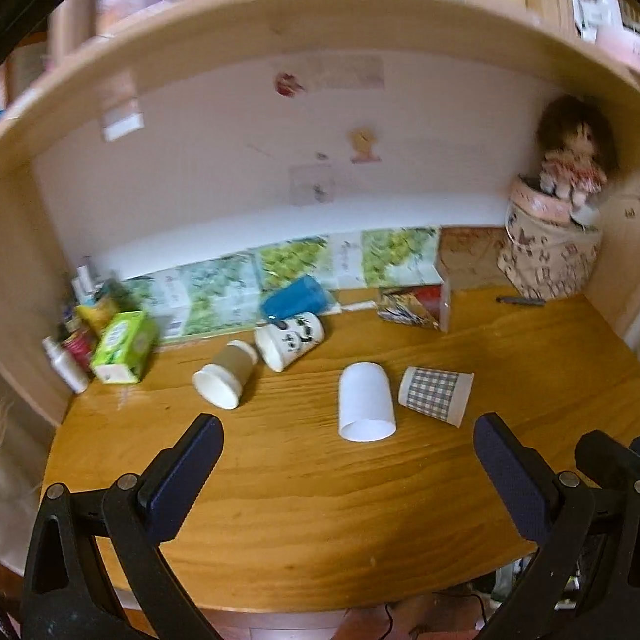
Which one is farther, camera-wise: the blue cup @ column 294, row 298 or the brown-sleeved paper cup @ column 225, row 377?

blue cup

distance from camera to the wooden desk @ column 326, row 517? I need it in centimeters.

30.0

What is the depth value of the checked paper cup @ column 436, row 394? I need it in centimeters.

35.0

depth from camera for the green carton @ column 124, row 347
I need it in centimeters.

41.9

What's the z-distance of the plain white cup @ column 365, row 401 from the camera? I need it in centimeters.

35.1

Could you estimate how far the doll @ column 572, row 153 is from the camera? I need it in centimeters.

37.8

